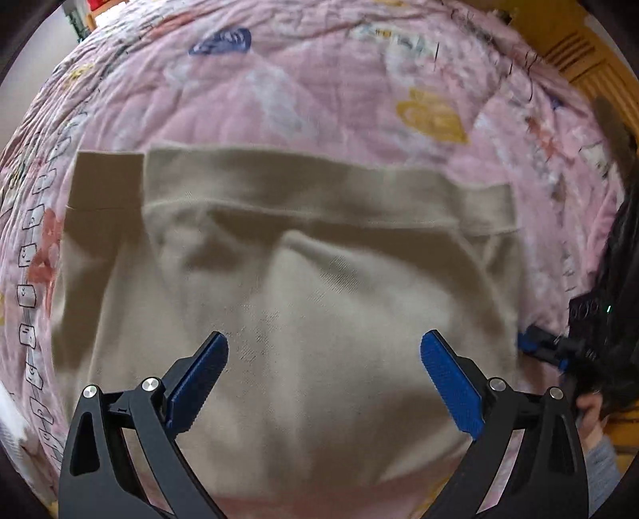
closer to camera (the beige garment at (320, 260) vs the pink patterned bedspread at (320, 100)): the beige garment
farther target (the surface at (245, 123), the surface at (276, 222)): the surface at (245, 123)
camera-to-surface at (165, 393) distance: 2.5 inches
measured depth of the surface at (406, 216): 8.3 inches
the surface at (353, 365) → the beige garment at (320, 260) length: 3.6 inches
